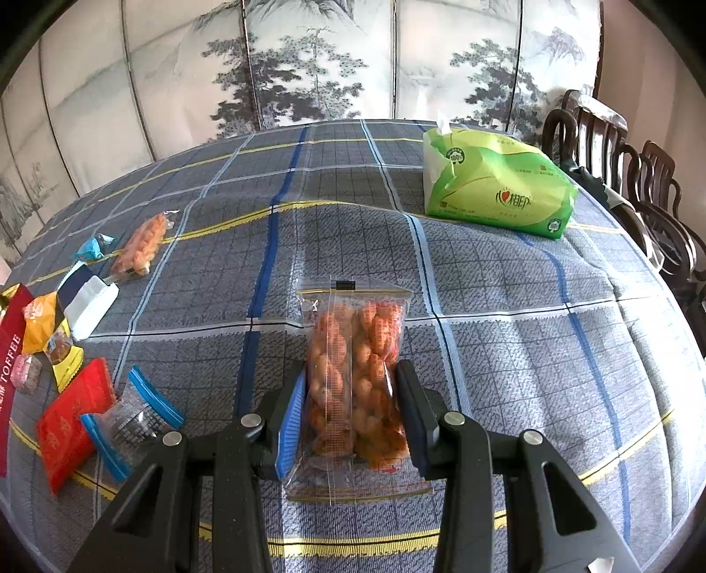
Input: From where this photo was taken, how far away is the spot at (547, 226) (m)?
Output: 0.19 m.
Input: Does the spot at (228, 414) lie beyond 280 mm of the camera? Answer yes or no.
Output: No.
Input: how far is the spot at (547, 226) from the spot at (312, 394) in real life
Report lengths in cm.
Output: 23 cm.
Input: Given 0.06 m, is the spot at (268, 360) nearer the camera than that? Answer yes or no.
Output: No.
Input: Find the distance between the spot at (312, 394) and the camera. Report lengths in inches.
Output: 4 in.
